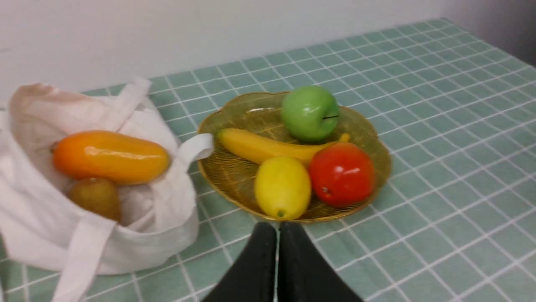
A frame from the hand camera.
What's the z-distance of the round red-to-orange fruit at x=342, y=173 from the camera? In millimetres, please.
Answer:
It's roughly 411 millimetres from the lens.
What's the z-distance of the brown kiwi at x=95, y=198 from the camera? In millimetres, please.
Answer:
It's roughly 375 millimetres from the lens.
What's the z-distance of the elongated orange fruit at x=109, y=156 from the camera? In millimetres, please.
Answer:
It's roughly 390 millimetres from the lens.
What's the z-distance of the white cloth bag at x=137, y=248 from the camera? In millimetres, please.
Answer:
It's roughly 318 millimetres from the lens.
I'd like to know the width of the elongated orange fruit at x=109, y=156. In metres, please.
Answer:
I'd estimate 0.05 metres.
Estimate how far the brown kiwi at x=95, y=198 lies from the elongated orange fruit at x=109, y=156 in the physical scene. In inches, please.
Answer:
Around 2 inches.
